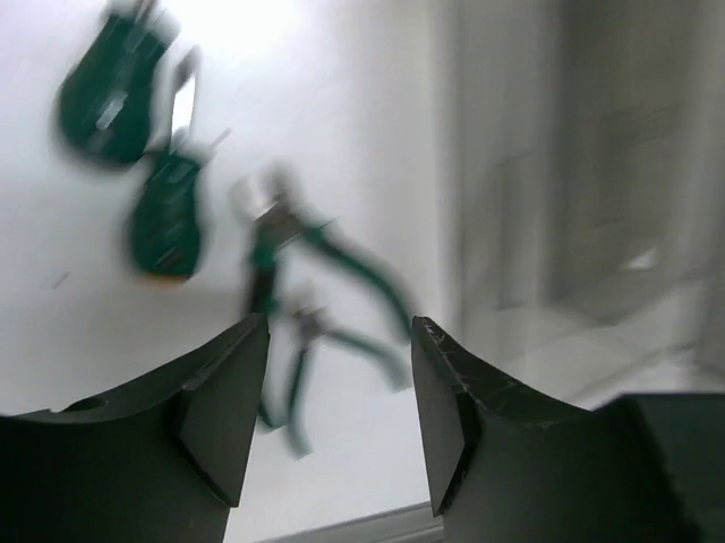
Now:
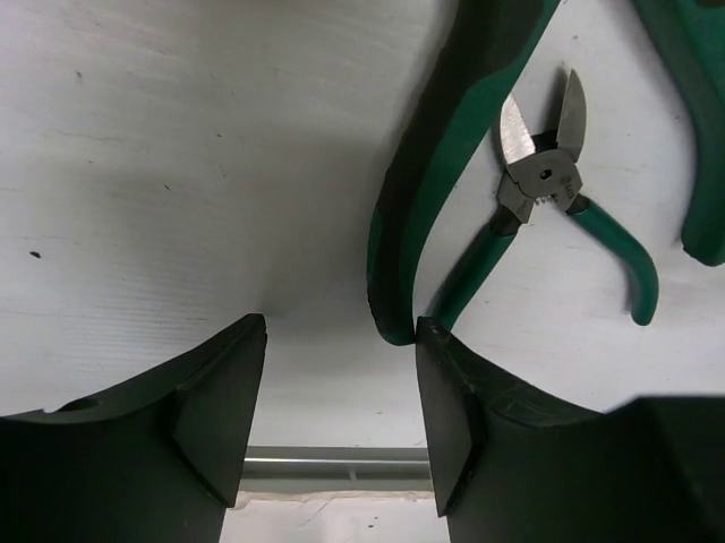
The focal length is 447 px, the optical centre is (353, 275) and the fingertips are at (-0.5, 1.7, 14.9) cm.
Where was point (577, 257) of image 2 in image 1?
[345, 363]
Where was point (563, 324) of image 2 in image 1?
[358, 403]
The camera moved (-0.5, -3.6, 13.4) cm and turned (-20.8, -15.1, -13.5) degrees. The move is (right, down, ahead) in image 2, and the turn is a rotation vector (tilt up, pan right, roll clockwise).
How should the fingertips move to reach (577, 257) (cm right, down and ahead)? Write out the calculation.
Same point in image 1: (345, 363)
Lens distortion: small
Without the rotation = (345, 363) rotated by (20.8, 15.1, 13.5) degrees = (464, 210)
Parallax in x = 464 − 577 = -113 px
Pixels from centre = 464 − 353 = 111 px
Depth = (focal length × move right − pixels from centre × move ahead) ÷ parallax = (447 × (-0.5) − 111 × 13.4) ÷ (-113) = (-223.5 − 1487.4) ÷ (-113) = -1710.9 ÷ (-113) = 15.1 cm
Right of the camera = (x − centre x) × depth ÷ focal length = (577 − 353) × 15.1 ÷ 447 = 7.6 cm
Down from the camera = (y − centre y) × depth ÷ focal length = (257 − 275) × 15.1 ÷ 447 = -0.6 cm
From the fingertips = (right, down, depth) − fingertips = (7.6, -0.6, 15.1) − (-0.5, 1.7, 14.9) = (8.1, -2.3, 0.2) cm
Between the fingers? no
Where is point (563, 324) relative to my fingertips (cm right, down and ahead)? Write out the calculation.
Same point in image 1: (358, 403)
Lens distortion: small
Without the rotation = (358, 403) rotated by (20.8, 15.1, 13.5) degrees = (466, 251)
Parallax in x = 466 − 563 = -97 px
Pixels from centre = 466 − 353 = 113 px
Depth = (focal length × move right − pixels from centre × move ahead) ÷ parallax = (447 × (-0.5) − 113 × 13.4) ÷ (-97) = (-223.5 − 1514.2) ÷ (-97) = -1737.7 ÷ (-97) = 17.9 cm
Right of the camera = (x − centre x) × depth ÷ focal length = (563 − 353) × 17.9 ÷ 447 = 8.4 cm
Down from the camera = (y − centre y) × depth ÷ focal length = (324 − 275) × 17.9 ÷ 447 = 2.0 cm
From the fingertips = (right, down, depth) − fingertips = (8.4, 2.0, 17.9) − (-0.5, 1.7, 14.9) = (8.9, 0.3, 3.0) cm
Between the fingers? no
